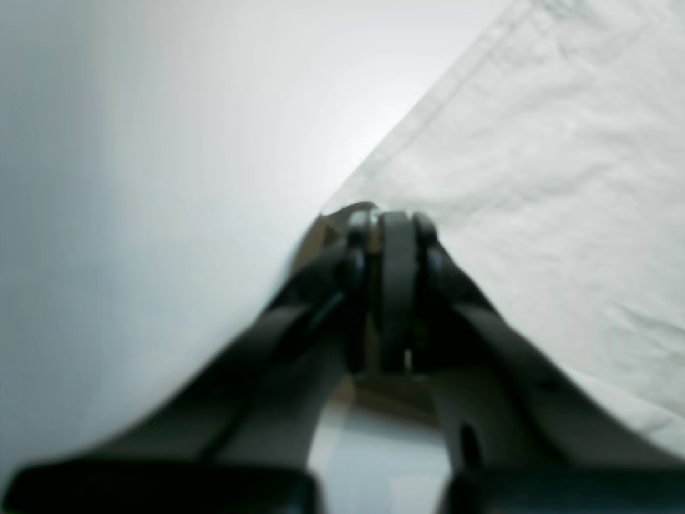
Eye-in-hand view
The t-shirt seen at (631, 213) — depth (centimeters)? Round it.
Approximately 23 cm.
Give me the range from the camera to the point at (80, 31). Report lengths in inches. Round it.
Approximately 8 in.
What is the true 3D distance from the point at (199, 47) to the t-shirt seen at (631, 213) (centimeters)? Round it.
Approximately 27 cm.
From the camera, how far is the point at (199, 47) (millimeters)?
Approximately 209 mm.
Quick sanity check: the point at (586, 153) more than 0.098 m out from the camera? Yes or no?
Yes.
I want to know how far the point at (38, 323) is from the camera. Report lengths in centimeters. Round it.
Approximately 18 cm.
